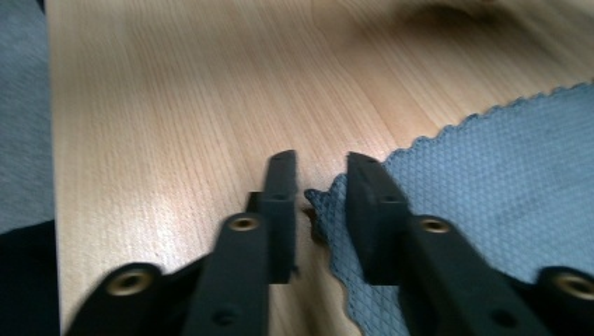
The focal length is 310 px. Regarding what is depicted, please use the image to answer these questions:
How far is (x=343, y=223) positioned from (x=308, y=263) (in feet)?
0.067

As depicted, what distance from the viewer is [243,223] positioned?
7.0 cm

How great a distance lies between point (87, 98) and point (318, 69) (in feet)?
0.338

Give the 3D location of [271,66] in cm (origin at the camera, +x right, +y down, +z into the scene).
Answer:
(-1.2, -4.8, 14.5)

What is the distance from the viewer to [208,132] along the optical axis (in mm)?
125

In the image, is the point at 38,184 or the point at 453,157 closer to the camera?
the point at 453,157

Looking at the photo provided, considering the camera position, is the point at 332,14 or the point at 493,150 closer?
the point at 493,150

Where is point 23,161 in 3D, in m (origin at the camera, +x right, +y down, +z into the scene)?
(-0.714, -0.016, 0.790)

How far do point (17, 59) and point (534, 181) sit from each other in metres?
1.321

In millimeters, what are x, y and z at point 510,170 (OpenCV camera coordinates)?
(88, 1, 125)

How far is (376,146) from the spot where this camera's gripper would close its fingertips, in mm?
32

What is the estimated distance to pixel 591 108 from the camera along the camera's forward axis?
0.143 metres

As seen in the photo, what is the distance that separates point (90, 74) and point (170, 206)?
3.07 inches

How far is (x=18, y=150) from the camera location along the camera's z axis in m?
0.804

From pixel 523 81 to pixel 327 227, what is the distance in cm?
13.2

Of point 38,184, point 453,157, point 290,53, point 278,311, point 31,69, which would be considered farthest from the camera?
point 31,69

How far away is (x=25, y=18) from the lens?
1.036 metres

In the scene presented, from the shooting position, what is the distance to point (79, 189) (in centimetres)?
11.0

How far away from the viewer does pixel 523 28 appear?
0.169 meters

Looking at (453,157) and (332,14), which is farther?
(332,14)

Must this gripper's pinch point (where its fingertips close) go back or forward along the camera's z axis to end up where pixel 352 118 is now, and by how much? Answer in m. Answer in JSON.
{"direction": "forward", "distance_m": 0.021}

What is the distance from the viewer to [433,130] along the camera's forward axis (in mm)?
132

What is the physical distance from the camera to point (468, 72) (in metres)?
0.151

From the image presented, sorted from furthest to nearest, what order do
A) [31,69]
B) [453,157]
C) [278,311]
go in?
[31,69]
[453,157]
[278,311]

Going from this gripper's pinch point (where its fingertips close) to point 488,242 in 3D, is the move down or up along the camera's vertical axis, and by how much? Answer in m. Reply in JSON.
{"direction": "down", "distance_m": 0.021}

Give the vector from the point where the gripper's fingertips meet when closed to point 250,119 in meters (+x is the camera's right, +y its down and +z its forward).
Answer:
(-0.029, -0.027, 0.017)

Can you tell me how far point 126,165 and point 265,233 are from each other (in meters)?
0.078
